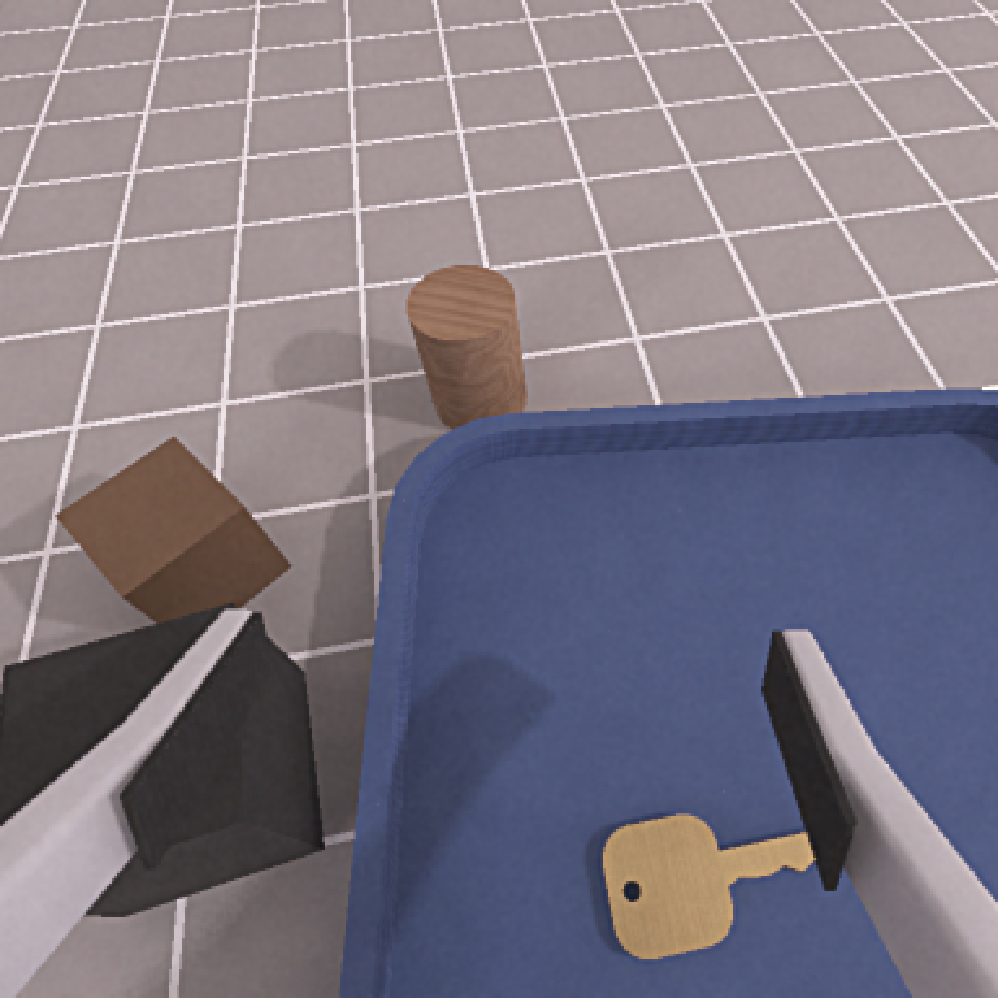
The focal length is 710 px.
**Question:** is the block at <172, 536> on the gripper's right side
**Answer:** no

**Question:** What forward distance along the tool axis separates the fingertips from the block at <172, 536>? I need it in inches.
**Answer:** 1.5 in ahead.

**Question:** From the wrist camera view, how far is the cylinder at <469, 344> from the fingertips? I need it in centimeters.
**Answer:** The gap is 9.3 cm.

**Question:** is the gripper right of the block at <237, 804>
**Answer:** yes

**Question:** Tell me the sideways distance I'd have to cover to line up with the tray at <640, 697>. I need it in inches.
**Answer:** Estimate: 1.0 in right.

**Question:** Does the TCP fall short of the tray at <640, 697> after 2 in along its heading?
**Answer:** no

